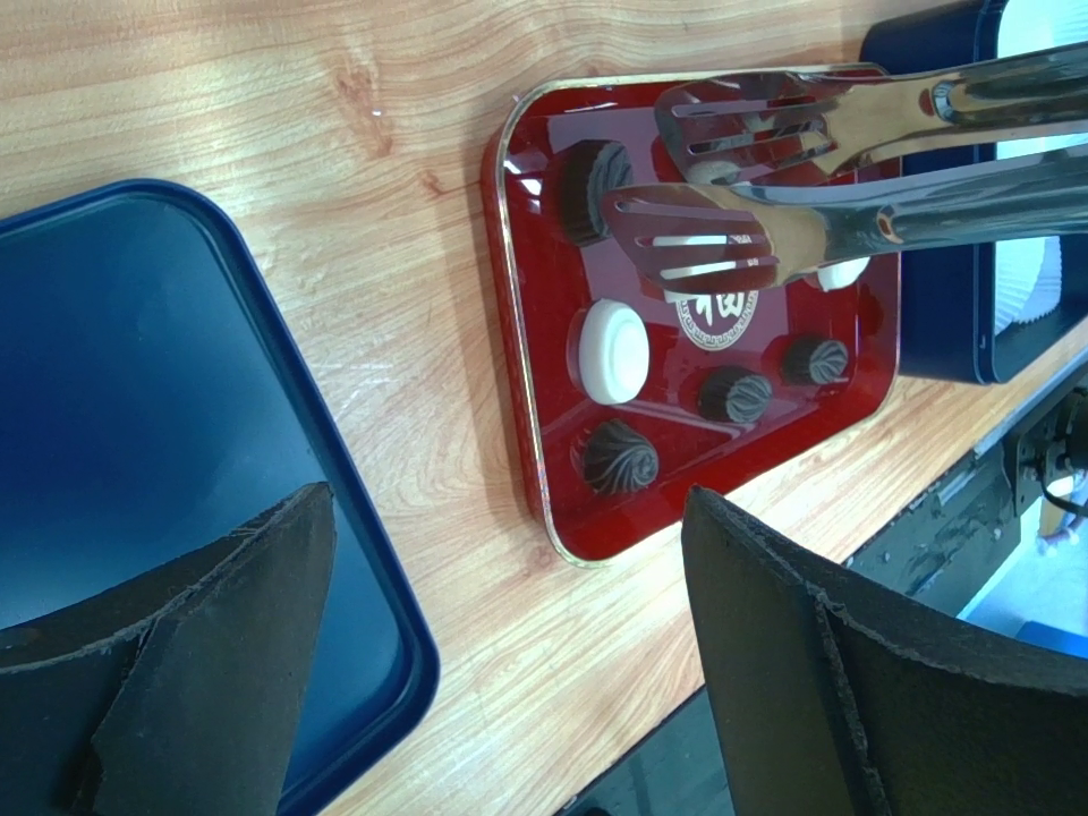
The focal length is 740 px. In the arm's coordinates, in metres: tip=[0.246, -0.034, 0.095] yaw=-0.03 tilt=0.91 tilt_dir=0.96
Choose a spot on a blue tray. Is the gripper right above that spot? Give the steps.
Blue tray: pixel (50, 406)
Going straight down, the gripper lands at: (344, 441)
Gap right in the image ≈ -0.073 m
Gap up in the image ≈ 0.015 m
Image right, in the arm's axes = (cos(yaw), sin(yaw)) = (cos(-0.03), sin(-0.03)) = (1.000, -0.030)
Image up, in the arm's axes = (-sin(yaw), cos(yaw)) = (0.030, 1.000)
Move = gap right · image right + gap up · image up = -0.073 · (1.000, -0.030) + 0.015 · (0.030, 1.000) = (-0.073, 0.017) m
New position = tip + move = (0.246, -0.034) + (-0.073, 0.017) = (0.173, -0.017) m
Distance to move = √((-0.073)² + 0.017²) = 0.075 m
Lined up (within 0.02 m)? 0.075 ≥ 0.02, so no
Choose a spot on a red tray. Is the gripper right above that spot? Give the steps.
Red tray: pixel (553, 275)
Going straight down, the gripper lands at: (344, 441)
Gap right in the image ≈ 0.082 m
Gap up in the image ≈ 0.049 m
Image right, in the arm's axes = (cos(yaw), sin(yaw)) = (cos(-0.03), sin(-0.03)) = (1.000, -0.030)
Image up, in the arm's axes = (-sin(yaw), cos(yaw)) = (0.030, 1.000)
Move = gap right · image right + gap up · image up = 0.082 · (1.000, -0.030) + 0.049 · (0.030, 1.000) = (0.083, 0.047) m
New position = tip + move = (0.246, -0.034) + (0.083, 0.047) = (0.329, 0.013) m
Distance to move = √(0.083² + 0.047²) = 0.095 m
Lined up (within 0.02 m)? 0.095 ≥ 0.02, so no
